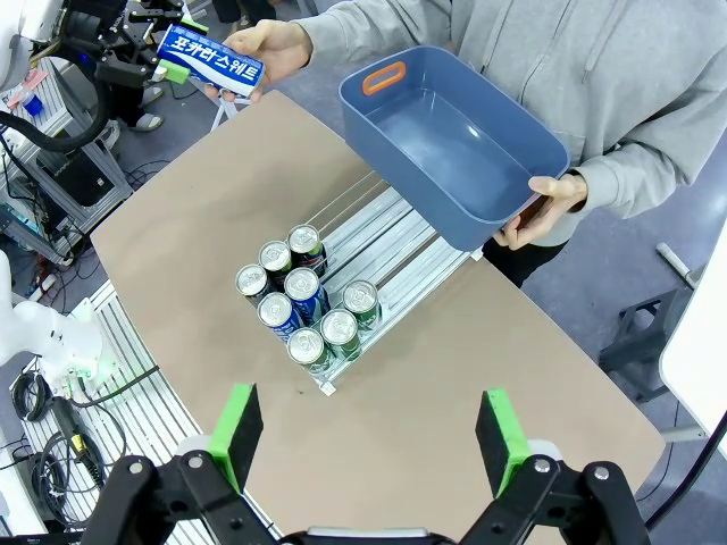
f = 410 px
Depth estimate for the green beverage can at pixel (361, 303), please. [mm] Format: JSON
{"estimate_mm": 578}
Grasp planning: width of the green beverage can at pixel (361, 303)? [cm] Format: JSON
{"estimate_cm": 4}
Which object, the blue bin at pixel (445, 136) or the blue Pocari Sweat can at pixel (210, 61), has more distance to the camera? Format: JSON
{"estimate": "blue bin"}
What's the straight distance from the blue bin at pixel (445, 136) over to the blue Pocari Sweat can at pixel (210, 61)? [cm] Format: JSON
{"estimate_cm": 35}
